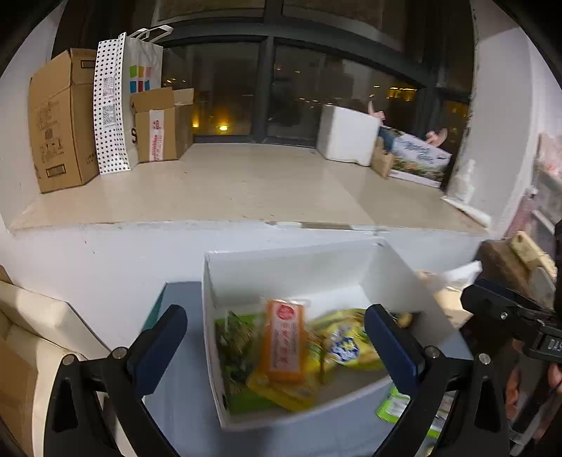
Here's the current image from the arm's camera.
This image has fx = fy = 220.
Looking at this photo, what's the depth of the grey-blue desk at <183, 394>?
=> 8.4 inches
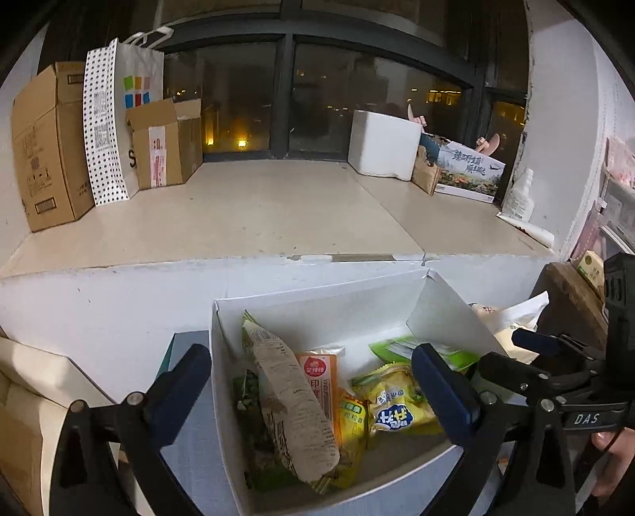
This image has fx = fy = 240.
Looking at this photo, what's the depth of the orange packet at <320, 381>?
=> 10.2 inches
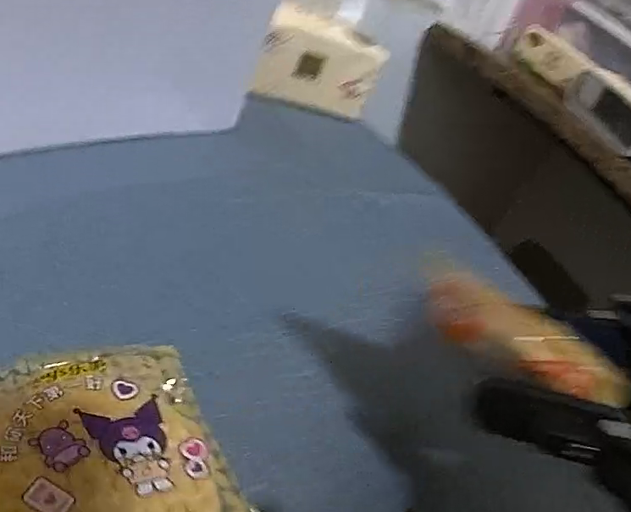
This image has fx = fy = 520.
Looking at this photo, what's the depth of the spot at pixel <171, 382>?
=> 6.2 inches
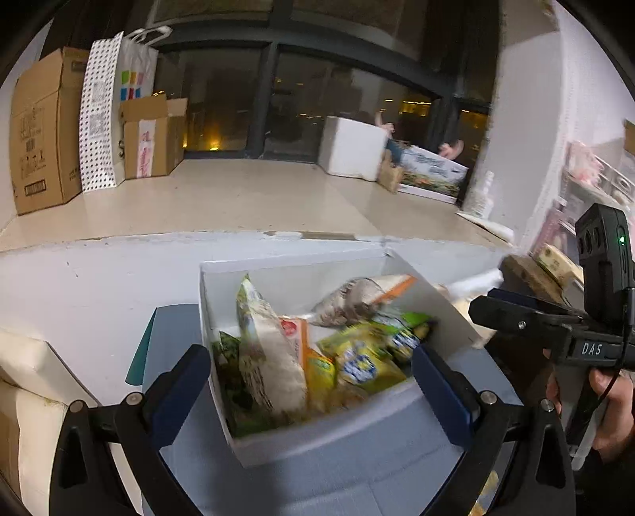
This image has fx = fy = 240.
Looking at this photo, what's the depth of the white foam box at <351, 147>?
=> 25.1 inches
